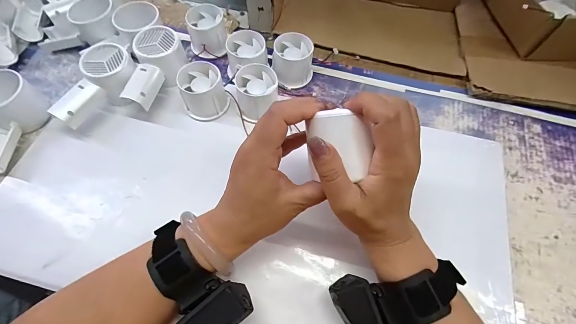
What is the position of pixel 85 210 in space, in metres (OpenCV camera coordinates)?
(-0.224, 0.054, 0.328)

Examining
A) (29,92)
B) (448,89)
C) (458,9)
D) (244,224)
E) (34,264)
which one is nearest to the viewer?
(244,224)

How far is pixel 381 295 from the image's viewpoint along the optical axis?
0.249 meters

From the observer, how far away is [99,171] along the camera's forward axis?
0.348 meters

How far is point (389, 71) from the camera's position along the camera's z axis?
0.433 meters

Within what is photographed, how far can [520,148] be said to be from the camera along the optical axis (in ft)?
1.225

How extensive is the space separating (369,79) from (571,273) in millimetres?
315

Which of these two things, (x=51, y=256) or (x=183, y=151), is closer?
(x=51, y=256)

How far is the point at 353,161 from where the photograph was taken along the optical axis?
23.6 centimetres

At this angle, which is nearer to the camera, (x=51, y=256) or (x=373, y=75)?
(x=51, y=256)

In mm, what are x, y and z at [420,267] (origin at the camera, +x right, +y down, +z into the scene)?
(107, 84, 238)

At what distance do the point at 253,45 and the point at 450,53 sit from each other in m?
0.298

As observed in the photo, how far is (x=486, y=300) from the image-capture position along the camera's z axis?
0.294m

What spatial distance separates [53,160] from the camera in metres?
0.353

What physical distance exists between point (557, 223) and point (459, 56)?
25.7 centimetres

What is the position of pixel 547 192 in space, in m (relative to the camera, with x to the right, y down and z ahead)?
(0.304, 0.036, 0.348)

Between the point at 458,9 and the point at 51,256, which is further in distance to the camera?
the point at 458,9

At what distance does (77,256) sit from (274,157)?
246 mm

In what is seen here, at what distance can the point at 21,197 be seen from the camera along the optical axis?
332 millimetres

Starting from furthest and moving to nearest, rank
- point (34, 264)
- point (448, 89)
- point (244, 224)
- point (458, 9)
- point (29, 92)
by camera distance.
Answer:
point (458, 9) → point (448, 89) → point (29, 92) → point (34, 264) → point (244, 224)

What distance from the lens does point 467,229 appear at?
12.86 inches

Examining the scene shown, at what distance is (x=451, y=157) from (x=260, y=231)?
262 millimetres

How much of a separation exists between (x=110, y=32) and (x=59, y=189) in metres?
0.221
